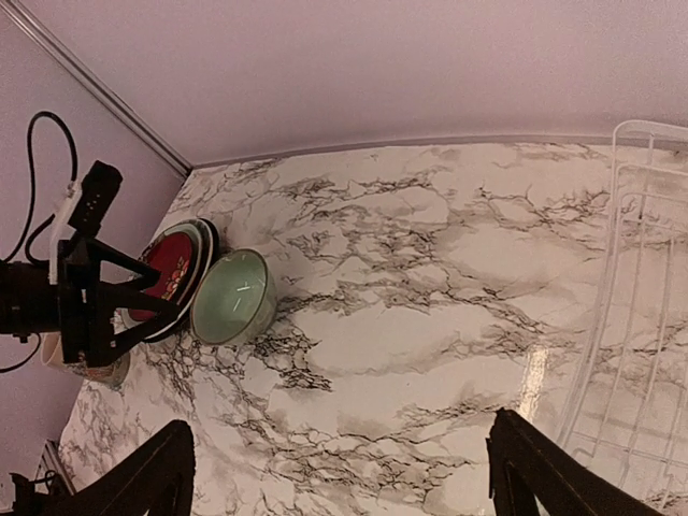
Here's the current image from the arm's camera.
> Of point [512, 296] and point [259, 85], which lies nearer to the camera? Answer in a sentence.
Point [512, 296] sits closer.
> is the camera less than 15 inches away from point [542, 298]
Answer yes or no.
Yes.
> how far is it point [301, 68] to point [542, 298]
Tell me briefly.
Best guess: 15.7 inches.
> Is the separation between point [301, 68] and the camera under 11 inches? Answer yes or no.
No.
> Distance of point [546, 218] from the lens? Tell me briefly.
12.7 inches.
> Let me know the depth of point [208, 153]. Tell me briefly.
Roughly 29.7 inches.
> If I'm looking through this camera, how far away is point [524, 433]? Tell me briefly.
Roughly 3.0 inches.
